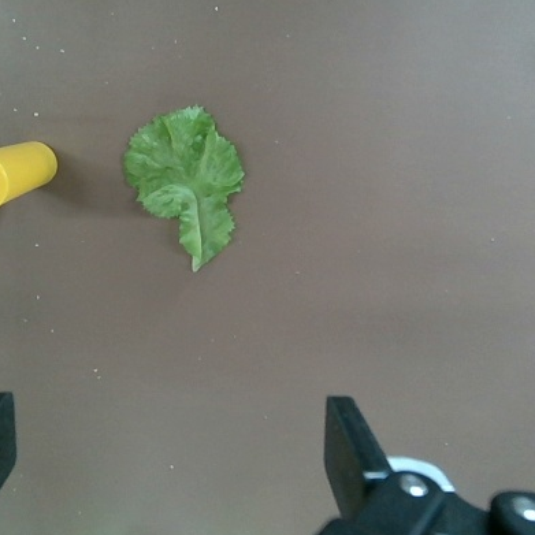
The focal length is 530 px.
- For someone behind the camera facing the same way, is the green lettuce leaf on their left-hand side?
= yes
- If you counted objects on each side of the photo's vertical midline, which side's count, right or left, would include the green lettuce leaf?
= left
